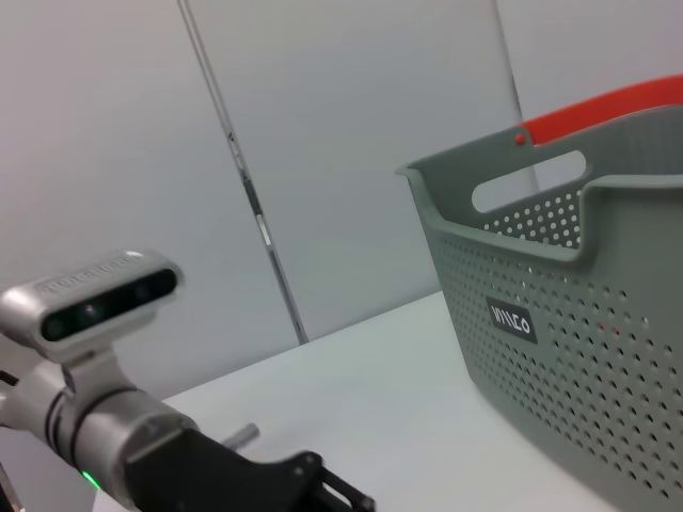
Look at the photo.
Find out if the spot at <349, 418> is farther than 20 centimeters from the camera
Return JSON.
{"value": true}
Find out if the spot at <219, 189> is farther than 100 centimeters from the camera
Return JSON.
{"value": false}
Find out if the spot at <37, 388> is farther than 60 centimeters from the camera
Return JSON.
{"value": false}
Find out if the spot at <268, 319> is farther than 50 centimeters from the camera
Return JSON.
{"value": true}
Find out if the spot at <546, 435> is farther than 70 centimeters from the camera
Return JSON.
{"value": false}
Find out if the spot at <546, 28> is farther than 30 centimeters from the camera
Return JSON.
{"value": true}
